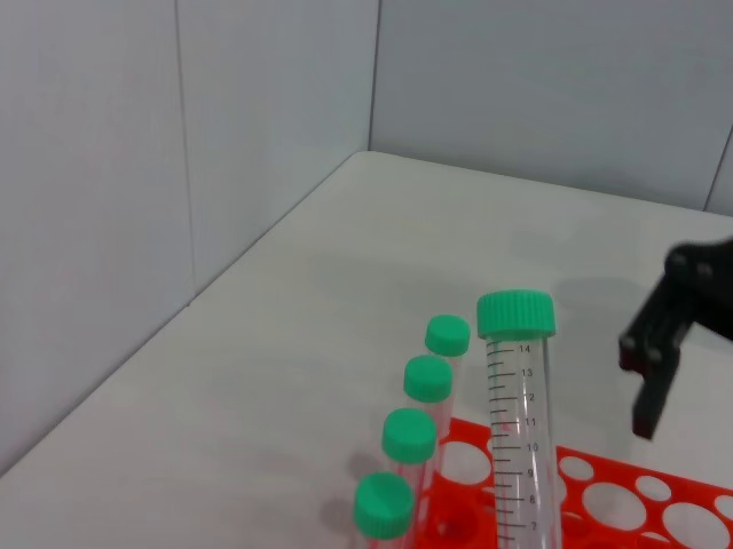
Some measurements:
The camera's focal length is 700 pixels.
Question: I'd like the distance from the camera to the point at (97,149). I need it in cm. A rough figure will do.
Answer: 39

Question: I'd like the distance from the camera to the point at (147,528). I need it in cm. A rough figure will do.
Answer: 35

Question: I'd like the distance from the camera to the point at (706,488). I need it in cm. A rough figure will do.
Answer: 34

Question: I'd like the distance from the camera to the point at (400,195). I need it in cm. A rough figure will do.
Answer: 72

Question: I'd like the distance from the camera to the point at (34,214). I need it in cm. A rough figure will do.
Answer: 35

